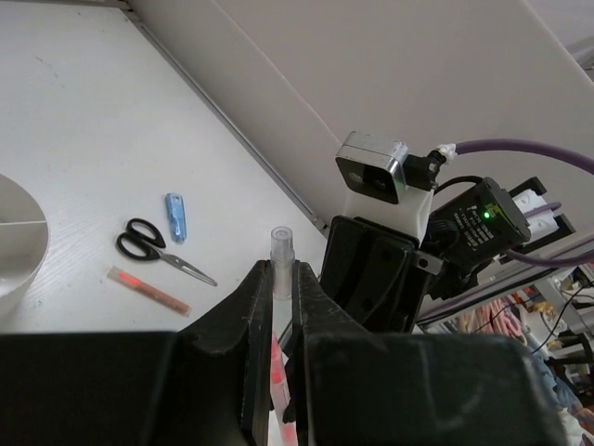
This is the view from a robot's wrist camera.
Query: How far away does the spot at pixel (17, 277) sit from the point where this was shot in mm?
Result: 374 mm
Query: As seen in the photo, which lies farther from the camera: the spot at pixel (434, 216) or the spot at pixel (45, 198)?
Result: The spot at pixel (45, 198)
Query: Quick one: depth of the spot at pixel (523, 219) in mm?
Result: 279 mm
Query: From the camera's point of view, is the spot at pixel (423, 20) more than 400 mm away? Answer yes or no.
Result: Yes
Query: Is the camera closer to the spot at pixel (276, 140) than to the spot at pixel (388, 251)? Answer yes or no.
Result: No
